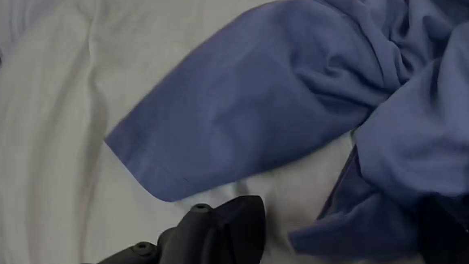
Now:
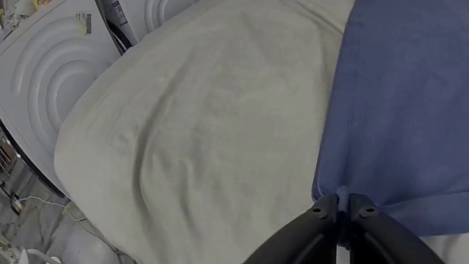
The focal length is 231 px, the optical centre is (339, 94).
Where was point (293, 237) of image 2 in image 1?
on the gripper
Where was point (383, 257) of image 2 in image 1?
on the gripper
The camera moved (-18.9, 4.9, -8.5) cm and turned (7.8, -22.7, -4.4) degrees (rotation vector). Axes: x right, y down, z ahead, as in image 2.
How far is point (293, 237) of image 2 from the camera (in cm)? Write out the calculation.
In image 1: it moves with the camera, so can't triangulate
Estimated depth ≈ 6.8 cm
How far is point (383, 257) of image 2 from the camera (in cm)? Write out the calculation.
In image 1: it moves with the camera, so can't triangulate
Estimated depth ≈ 6.0 cm
